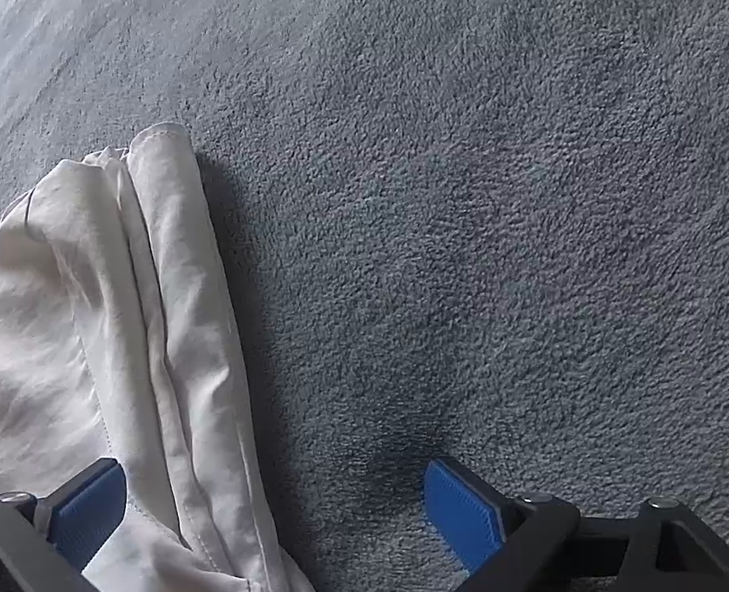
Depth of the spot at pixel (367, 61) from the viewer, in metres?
0.208 metres.
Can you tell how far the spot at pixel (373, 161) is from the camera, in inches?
7.5 inches.
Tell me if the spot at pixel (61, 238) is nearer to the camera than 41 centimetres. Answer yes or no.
Yes.
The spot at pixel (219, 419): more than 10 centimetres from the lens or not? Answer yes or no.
Yes.
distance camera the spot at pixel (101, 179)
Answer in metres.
0.219 metres.
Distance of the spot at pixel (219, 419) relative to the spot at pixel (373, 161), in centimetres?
9.8 centimetres.
